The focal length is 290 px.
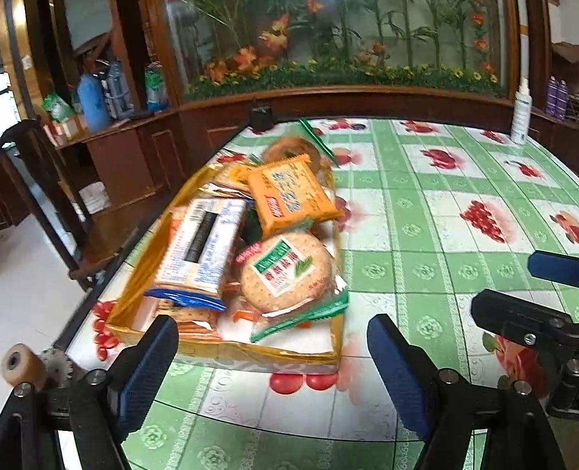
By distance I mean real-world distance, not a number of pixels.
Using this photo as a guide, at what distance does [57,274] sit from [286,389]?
204.0 cm

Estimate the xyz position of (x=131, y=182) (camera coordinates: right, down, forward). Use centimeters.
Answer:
(-89.9, -30.8, 144.9)

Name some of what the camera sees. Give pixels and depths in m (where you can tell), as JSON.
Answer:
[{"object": "wooden chair", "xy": [53, 196], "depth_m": 0.727}, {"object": "shallow yellow tray", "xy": [240, 349], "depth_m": 0.177}, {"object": "round cracker pack", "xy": [286, 270], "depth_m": 0.220}, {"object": "white spray bottle", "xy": [521, 112]}, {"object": "orange biscuit pack", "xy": [292, 196], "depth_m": 0.276}]

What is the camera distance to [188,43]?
1.174 m

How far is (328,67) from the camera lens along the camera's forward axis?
3.955 feet

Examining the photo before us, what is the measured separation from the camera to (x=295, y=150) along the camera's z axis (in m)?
0.343

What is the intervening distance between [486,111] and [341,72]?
0.765m

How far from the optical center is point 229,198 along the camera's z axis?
0.271 metres

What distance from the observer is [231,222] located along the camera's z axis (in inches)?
9.80

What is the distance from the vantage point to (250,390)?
188 mm

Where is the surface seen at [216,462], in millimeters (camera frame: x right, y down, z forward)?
(-46, 152, 142)

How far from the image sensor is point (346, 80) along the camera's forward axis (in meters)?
1.211

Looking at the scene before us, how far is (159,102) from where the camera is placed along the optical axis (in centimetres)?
133.0

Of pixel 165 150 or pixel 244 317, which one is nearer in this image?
pixel 244 317

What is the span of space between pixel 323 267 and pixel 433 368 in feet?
0.452

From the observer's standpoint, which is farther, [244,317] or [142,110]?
[142,110]

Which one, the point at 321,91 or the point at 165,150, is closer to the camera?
the point at 321,91

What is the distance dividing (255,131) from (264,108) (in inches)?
2.45
